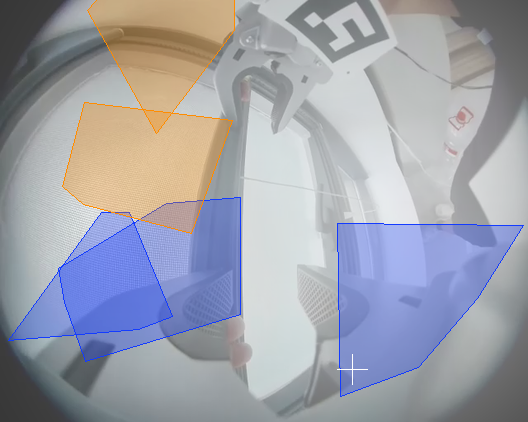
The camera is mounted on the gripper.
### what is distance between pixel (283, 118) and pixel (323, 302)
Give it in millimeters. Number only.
201

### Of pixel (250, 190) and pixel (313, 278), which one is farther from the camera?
pixel (250, 190)

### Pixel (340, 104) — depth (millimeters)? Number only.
363

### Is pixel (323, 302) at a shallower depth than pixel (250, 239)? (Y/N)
Y

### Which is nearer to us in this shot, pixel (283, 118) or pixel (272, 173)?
pixel (283, 118)

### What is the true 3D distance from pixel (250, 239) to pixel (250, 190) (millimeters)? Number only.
92

